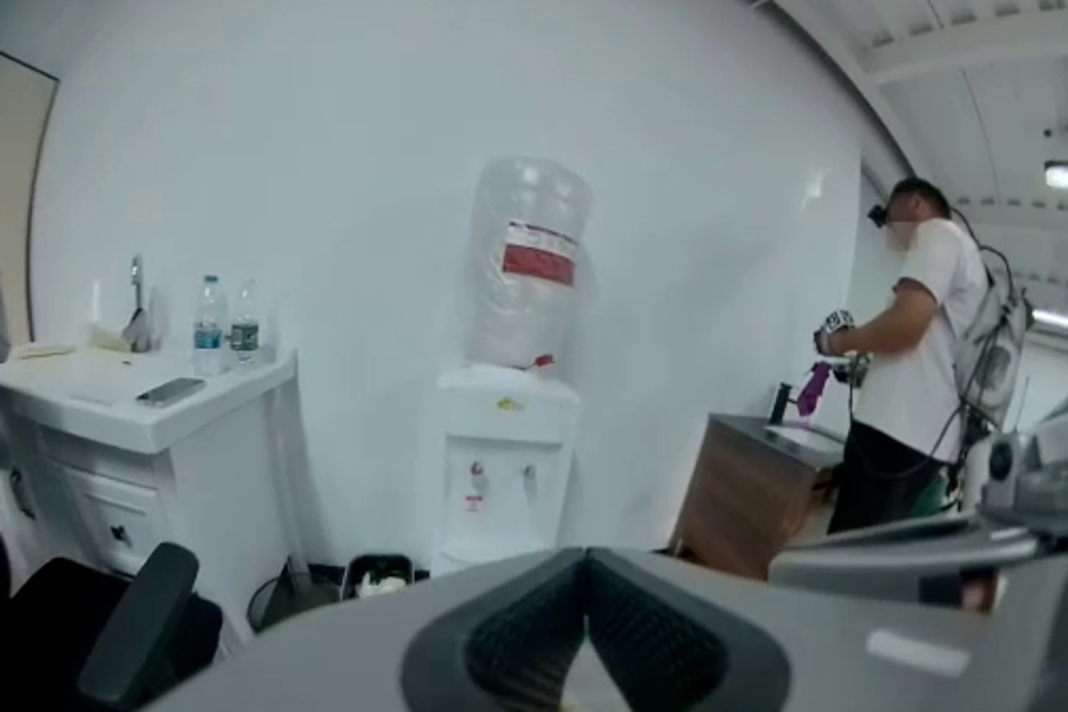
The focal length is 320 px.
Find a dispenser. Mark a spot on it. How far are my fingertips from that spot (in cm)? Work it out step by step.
Where the fingertips would meet: pixel (593, 538), depth: about 11.0 cm
Dispenser: pixel (506, 463), depth: about 66.6 cm
Forward = object depth - fingertip depth = 66.6 - 11.0 = 55.6 cm
Right of the fingertips: about -14.8 cm
Down from the fingertips: about 10.0 cm
Straight-line distance = sqrt(forward^2 + right^2 + down^2) = sqrt(55.6^2 + (-14.8)^2 + 10.0^2) = 58.4 cm
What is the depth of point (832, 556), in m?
0.085
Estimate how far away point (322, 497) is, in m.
0.749
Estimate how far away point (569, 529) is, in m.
1.087
